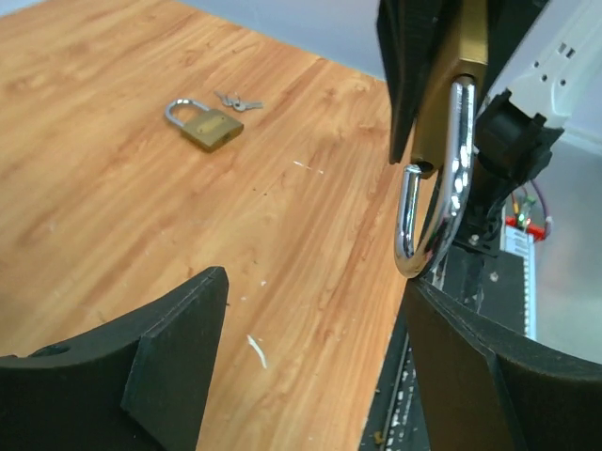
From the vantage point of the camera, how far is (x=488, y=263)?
471mm

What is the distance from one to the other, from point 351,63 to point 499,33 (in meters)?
0.712

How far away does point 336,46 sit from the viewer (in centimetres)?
79.7

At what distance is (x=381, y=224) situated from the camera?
48.9 cm

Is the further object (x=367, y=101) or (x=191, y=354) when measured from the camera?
(x=367, y=101)

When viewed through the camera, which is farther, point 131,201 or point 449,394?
point 131,201

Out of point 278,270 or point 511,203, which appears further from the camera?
point 511,203

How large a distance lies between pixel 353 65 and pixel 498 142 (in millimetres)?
442

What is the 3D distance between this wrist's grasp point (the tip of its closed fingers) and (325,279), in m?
0.279

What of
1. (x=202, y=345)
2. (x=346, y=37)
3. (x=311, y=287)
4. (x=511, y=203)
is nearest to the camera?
(x=202, y=345)

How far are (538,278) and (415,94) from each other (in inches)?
16.22

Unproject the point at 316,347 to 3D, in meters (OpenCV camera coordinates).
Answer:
(0.015, 0.113, 0.374)

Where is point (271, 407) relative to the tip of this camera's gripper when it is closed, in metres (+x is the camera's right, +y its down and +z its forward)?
(-0.029, 0.130, 0.185)

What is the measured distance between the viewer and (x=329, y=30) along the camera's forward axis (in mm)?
781

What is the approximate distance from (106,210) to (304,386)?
0.891ft

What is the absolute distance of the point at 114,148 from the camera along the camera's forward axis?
1.620 feet

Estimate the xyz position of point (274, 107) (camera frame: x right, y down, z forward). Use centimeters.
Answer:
(-3.9, -17.5, 60.5)

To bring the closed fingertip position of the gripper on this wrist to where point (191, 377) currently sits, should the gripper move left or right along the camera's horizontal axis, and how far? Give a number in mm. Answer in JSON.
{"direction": "left", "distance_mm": 34}

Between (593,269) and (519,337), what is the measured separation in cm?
53.1

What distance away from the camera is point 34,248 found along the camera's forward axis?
0.392 meters

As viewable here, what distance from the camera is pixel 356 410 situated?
34.4cm

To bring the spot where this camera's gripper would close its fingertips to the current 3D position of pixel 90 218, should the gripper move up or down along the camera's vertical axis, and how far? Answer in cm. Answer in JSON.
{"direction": "up", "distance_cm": 2.7}

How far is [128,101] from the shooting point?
0.554 metres

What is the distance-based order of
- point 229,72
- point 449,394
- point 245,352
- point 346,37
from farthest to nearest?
point 346,37
point 229,72
point 245,352
point 449,394

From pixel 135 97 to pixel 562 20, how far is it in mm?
664

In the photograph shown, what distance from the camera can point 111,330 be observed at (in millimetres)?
88

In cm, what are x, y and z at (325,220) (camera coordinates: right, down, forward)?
(3.0, -0.6, 47.8)
